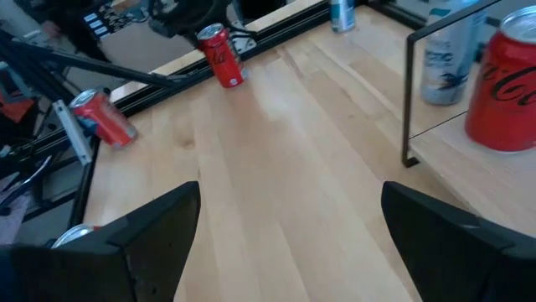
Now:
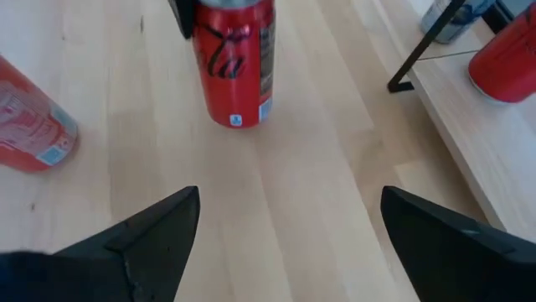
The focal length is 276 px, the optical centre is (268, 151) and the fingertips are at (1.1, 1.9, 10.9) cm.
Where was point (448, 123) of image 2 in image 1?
[452, 181]
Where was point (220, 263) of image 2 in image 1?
out of view
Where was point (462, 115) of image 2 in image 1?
[469, 172]
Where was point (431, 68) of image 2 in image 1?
[427, 138]
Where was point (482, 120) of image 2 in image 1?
[495, 172]
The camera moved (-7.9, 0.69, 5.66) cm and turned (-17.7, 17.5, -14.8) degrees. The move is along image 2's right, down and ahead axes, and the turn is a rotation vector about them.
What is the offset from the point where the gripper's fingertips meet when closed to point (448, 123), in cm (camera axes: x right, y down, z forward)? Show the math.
Match in image 1: (452, 181)
Lens distortion: small
With the camera's turn undone = (452, 181) rotated by (17.7, -17.5, 14.8) degrees = (347, 127)
Shift in x = 347 - 448 = -101 px
Pixels from centre = 347 - 268 = 79 px
Depth = (focal length * move right - pixels from centre * move ahead) / shift = (276 * (-7.9) - 79 * 5.66) / (-101) = (-2180.4 - 447.14) / (-101) = -2627.54 / (-101) = 26.0 cm
Right of the camera: about 17.2 cm
Down from the camera: about -2.6 cm
From the fingertips = (right, down, depth) - fingertips = (17.2, -2.6, 26.0) - (1.1, 1.9, 10.9) = (16.1, -4.5, 15.1) cm
Between the fingers? no
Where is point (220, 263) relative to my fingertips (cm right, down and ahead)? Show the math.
Match in image 1: out of view, so can't triangulate
Depth by eye: about 23.9 cm
Right of the camera = (x - centre x) * depth / focal length = (220 - 268) * 23.9 / 276 = -4.2 cm
Down from the camera = (y - centre y) * depth / focal length = (263 - 151) * 23.9 / 276 = 9.7 cm
From the fingertips = (right, down, depth) - fingertips = (-4.2, 9.7, 23.9) - (1.1, 1.9, 10.9) = (-5.3, 7.8, 13.0) cm
Between the fingers? no
